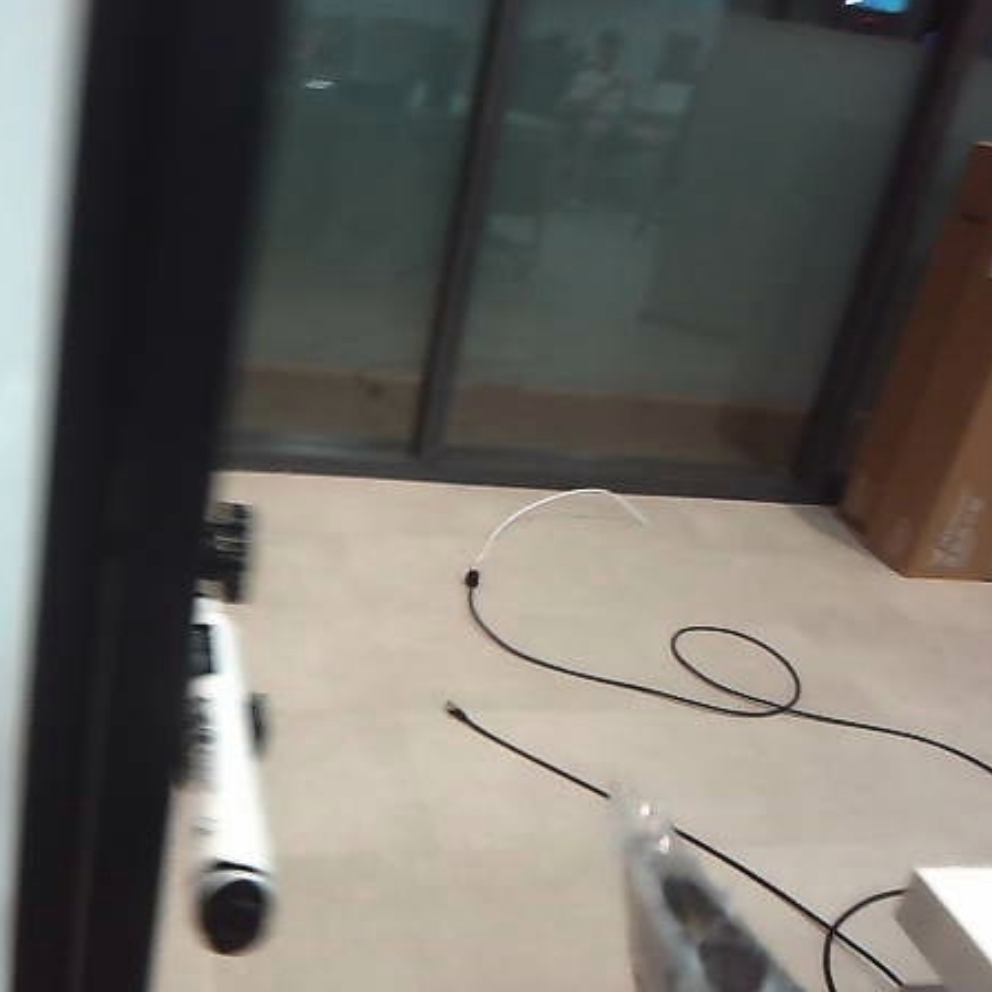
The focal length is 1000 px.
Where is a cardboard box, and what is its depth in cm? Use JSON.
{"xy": [962, 373], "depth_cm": 243.5}
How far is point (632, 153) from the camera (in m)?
2.349
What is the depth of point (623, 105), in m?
2.297
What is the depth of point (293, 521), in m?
2.242
